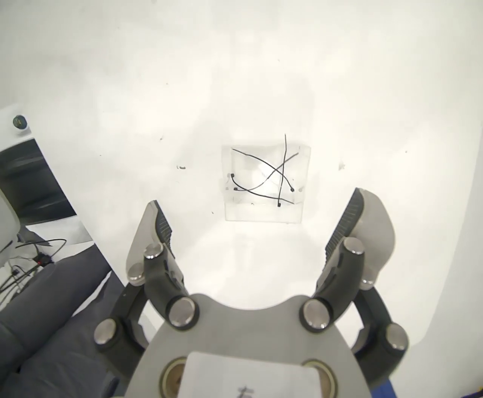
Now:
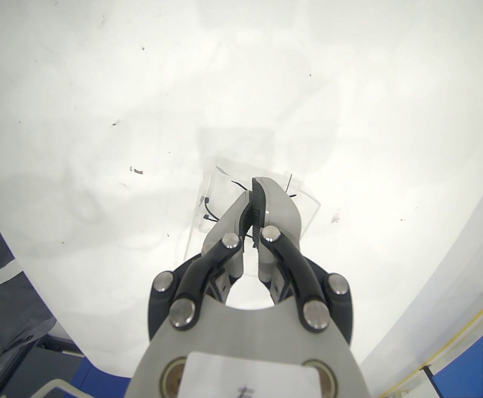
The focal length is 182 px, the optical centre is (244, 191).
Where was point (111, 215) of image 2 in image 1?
[170, 205]
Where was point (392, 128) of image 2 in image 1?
[359, 75]
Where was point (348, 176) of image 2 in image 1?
[337, 125]
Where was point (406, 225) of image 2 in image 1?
[413, 155]
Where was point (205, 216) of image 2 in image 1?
[235, 189]
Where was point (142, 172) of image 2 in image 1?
[184, 168]
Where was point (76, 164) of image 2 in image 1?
[142, 173]
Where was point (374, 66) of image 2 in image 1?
[324, 37]
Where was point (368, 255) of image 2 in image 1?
[387, 193]
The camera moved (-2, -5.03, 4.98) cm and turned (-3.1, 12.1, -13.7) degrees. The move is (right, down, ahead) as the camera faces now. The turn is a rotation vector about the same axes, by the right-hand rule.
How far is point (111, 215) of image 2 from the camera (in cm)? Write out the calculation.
Same point in image 1: (170, 205)
Lens distortion: too large to triangulate
Estimated depth ≈ 18.3 cm
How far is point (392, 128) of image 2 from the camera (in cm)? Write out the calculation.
Same point in image 1: (359, 75)
Lens distortion: small
Without the rotation = (359, 75) rotated by (3.1, -12.1, 13.7) degrees = (336, 99)
Parallax in x = 336 − 392 = -56 px
Pixels from centre = 336 − 244 = 92 px
Depth = (focal length × move right − pixels from centre × move ahead) / parallax = (182 × (-2) − 92 × 4.98) / (-56) = (-364 − 458.16) / (-56) = -822.16 / (-56) = 14.7 cm
